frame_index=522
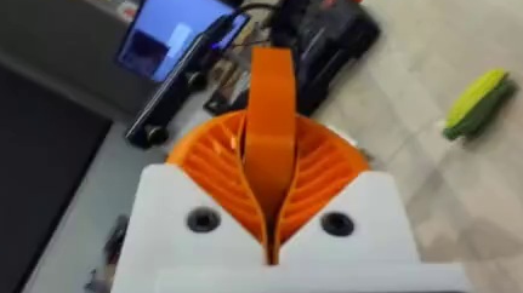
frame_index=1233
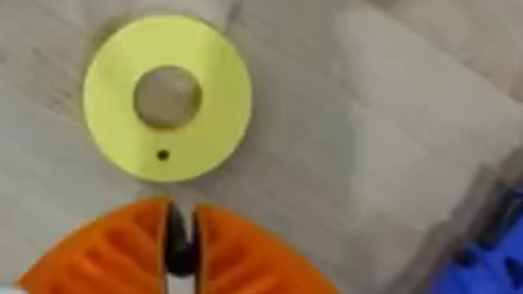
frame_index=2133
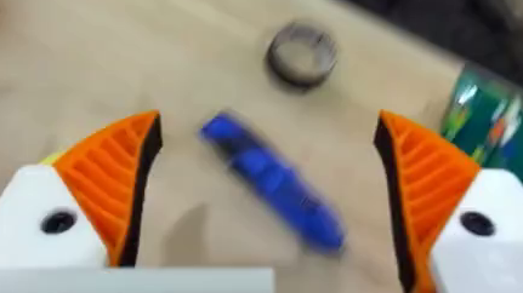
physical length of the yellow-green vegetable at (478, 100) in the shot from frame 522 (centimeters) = 9
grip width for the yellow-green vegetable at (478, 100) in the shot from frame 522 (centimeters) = 4
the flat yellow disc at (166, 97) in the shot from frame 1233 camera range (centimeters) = 42
